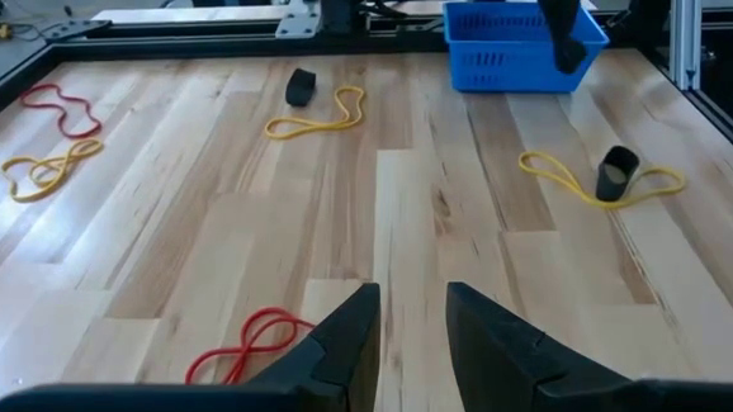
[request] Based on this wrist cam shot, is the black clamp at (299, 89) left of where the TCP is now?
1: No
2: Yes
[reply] 2
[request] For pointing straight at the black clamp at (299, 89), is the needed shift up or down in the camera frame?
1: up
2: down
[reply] 1
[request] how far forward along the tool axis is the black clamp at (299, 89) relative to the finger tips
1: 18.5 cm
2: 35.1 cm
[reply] 2
